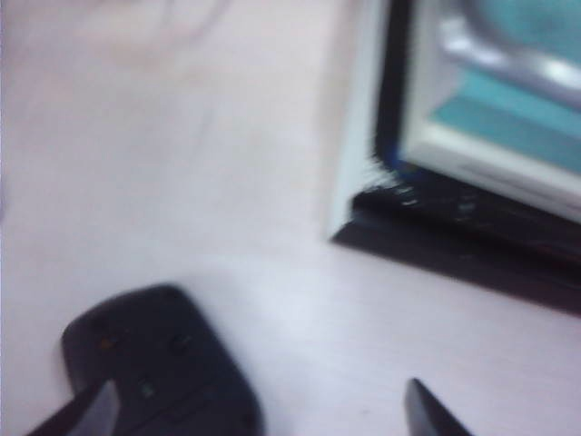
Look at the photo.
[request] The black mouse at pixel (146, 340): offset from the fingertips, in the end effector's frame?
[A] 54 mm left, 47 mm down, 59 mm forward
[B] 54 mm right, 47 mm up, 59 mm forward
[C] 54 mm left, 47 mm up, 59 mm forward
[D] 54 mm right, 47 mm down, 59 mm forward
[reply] A
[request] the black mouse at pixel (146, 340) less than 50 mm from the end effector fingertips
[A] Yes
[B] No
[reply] B
